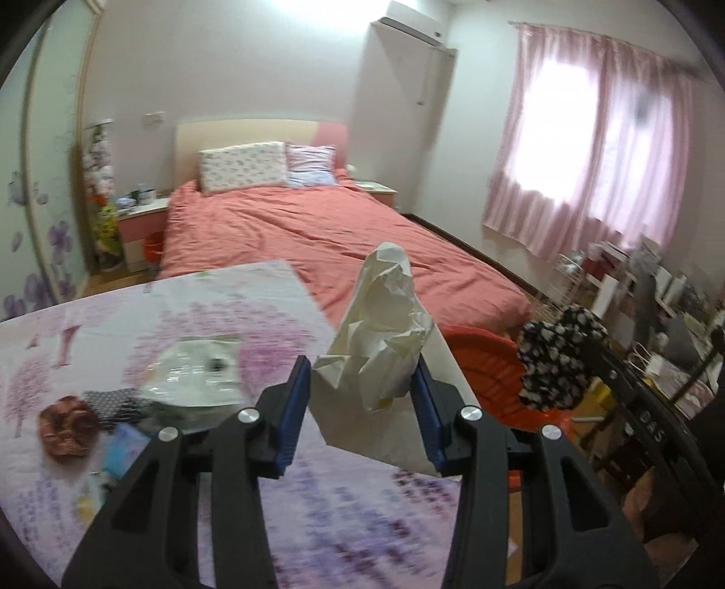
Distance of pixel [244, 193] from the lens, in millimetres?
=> 1644 millimetres
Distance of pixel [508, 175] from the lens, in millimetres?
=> 2019 millimetres
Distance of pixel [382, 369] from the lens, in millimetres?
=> 96 millimetres
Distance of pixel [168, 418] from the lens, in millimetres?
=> 178 millimetres
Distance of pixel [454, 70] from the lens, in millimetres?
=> 2102 millimetres
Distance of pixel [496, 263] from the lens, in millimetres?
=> 2414 millimetres
